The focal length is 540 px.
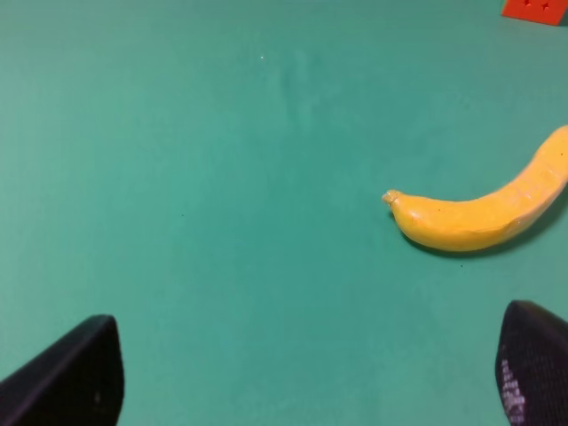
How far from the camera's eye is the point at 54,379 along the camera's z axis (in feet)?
0.268

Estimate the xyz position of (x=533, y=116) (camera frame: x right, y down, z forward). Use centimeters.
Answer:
(21.6, -8.1, 47.1)

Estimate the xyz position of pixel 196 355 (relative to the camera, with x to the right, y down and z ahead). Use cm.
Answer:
(-5.6, 9.4, 35.0)

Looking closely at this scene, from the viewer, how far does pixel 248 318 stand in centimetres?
36.4

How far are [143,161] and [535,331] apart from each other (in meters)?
0.375

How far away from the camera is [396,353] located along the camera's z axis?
0.355 metres

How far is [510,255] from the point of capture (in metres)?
0.397

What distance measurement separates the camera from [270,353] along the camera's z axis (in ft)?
1.153

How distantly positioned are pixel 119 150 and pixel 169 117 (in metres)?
0.051

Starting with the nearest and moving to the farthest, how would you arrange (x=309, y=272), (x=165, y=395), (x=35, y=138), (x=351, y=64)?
(x=165, y=395) → (x=309, y=272) → (x=35, y=138) → (x=351, y=64)

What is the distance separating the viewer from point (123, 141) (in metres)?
0.442

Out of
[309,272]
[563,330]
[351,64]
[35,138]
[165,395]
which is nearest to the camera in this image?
[563,330]

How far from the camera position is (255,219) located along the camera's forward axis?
405mm

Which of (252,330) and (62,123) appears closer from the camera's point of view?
(252,330)

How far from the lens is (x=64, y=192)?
1.358ft

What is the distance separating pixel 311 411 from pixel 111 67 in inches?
13.44

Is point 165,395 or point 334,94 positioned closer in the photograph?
point 165,395

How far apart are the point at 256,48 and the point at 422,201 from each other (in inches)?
8.90

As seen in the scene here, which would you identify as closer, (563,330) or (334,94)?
(563,330)

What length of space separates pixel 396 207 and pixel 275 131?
12.6 cm

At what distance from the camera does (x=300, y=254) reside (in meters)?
0.391

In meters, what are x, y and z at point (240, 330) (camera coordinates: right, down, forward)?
(-0.029, 0.080, 0.359)

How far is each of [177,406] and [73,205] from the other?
0.172 metres
